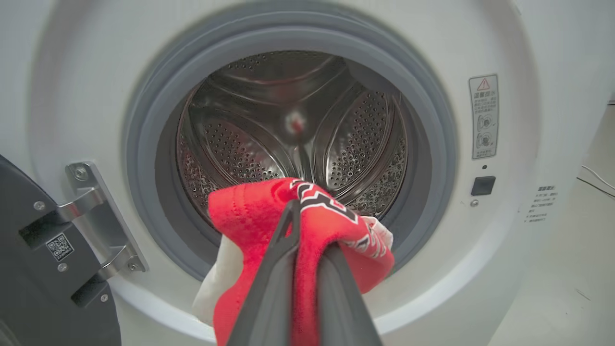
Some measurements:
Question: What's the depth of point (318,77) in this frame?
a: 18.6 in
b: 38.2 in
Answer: a

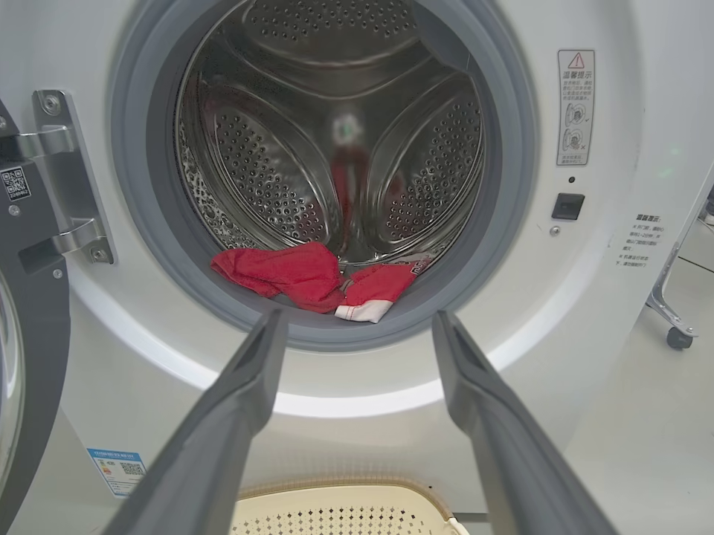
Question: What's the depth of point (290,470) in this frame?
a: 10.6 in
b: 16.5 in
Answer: b

